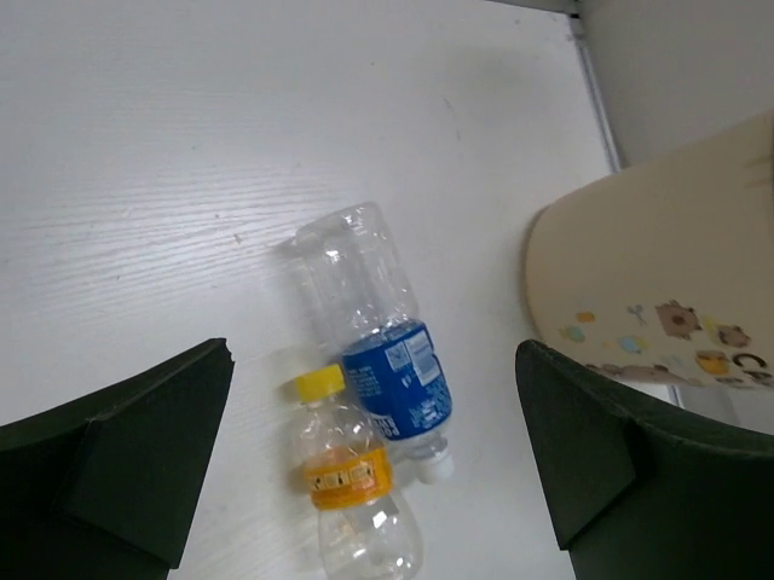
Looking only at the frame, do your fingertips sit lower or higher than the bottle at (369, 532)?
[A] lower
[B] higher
[B]
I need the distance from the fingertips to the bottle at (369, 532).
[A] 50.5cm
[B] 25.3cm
[B]
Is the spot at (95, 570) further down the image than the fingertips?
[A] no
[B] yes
[B]
